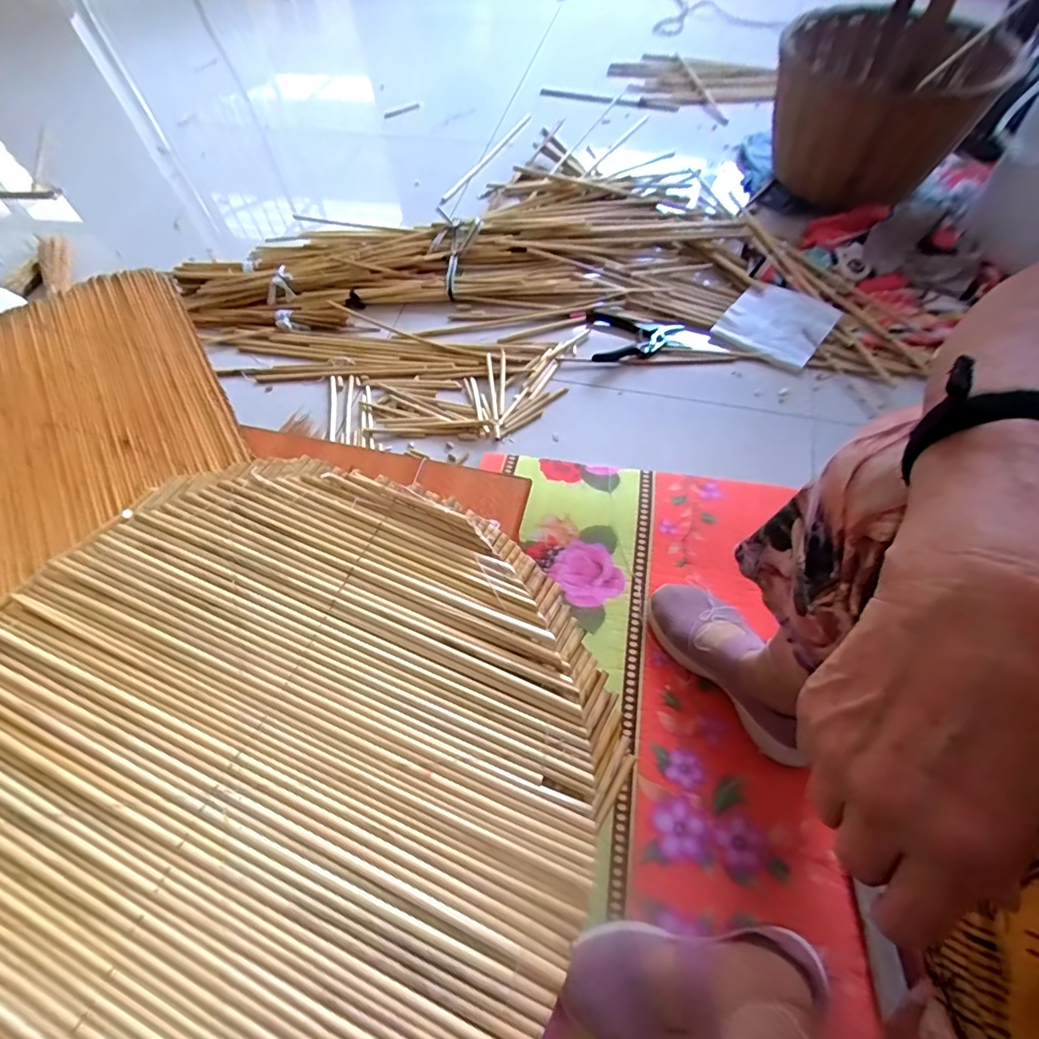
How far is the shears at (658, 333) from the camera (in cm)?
107.4
